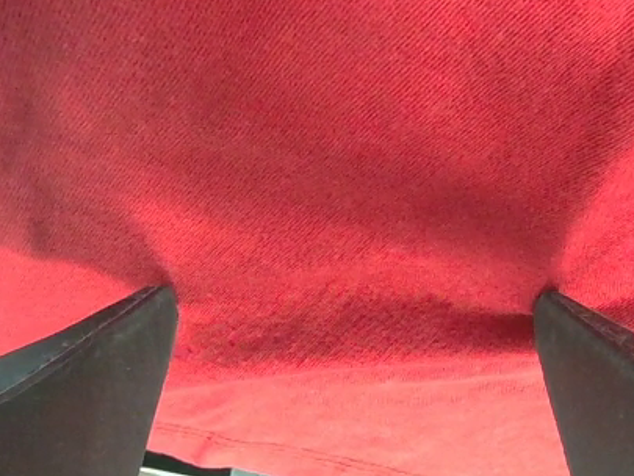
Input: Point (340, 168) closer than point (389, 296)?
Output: yes
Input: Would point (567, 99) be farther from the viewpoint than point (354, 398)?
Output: no
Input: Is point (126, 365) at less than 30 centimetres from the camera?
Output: yes
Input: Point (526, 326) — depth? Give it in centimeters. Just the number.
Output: 14.9
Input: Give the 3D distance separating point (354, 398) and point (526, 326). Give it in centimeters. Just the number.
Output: 5.8
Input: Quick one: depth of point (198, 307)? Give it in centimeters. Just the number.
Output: 15.0
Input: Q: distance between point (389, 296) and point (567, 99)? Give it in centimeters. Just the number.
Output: 6.2
